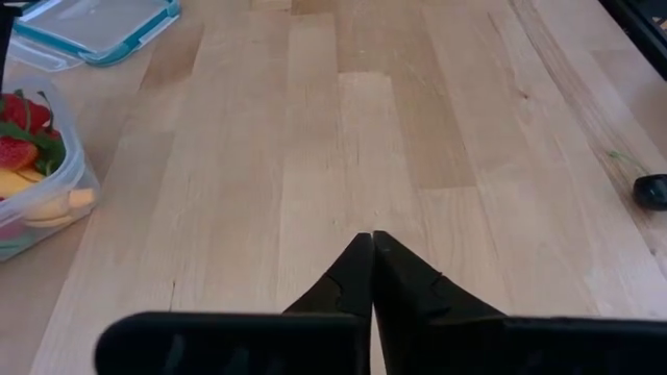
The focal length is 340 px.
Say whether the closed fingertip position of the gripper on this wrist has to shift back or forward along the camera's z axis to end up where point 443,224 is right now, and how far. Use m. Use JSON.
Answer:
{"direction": "forward", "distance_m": 0.119}

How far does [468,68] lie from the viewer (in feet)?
1.018

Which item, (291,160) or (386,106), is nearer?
(291,160)

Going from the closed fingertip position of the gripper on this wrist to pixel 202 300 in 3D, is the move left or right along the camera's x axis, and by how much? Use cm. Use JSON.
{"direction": "left", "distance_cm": 9.3}

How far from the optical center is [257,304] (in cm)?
20.5

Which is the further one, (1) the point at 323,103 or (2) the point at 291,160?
(1) the point at 323,103

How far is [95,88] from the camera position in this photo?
318 mm

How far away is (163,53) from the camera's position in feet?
1.121

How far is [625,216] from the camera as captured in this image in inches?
8.90

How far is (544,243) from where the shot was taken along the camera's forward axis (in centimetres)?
21.9

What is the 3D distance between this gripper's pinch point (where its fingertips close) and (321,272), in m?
0.112

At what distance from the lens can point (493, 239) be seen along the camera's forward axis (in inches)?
8.73

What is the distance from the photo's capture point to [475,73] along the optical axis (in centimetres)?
30.7

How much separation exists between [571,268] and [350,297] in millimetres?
206

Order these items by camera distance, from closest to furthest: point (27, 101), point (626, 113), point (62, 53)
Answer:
point (27, 101) < point (626, 113) < point (62, 53)

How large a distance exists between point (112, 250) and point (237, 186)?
0.306 ft

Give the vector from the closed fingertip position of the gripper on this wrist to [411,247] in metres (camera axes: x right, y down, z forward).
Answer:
(0.039, 0.018, 0.111)

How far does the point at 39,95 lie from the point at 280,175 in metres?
0.188

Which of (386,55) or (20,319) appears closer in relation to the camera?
(20,319)

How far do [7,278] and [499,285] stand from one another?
0.316m

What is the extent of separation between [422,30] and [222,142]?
23.0 cm

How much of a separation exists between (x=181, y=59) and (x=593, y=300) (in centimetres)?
39.0

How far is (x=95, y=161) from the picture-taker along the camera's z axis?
10.64 inches

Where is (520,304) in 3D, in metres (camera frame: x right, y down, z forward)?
(0.109, 0.068, 0.199)

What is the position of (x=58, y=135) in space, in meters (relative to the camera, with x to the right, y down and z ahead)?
(-0.199, -0.039, 0.239)

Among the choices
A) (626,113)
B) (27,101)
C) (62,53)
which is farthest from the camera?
(62,53)

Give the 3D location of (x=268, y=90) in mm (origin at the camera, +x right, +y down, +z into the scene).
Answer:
(-62, -92, 306)
